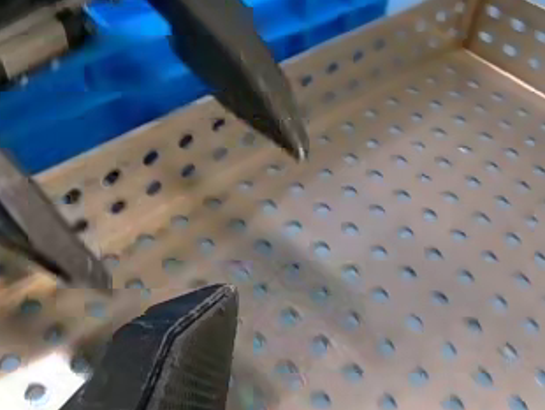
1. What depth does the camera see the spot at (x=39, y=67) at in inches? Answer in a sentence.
The camera sees the spot at (x=39, y=67) at a depth of 7.2 in.
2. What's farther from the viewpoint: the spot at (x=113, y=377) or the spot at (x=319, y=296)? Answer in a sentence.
For the spot at (x=113, y=377) versus the spot at (x=319, y=296), the deeper object is the spot at (x=319, y=296).
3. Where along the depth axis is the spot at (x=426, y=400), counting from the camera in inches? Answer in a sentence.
The spot at (x=426, y=400) has a depth from the camera of 8.3 in.
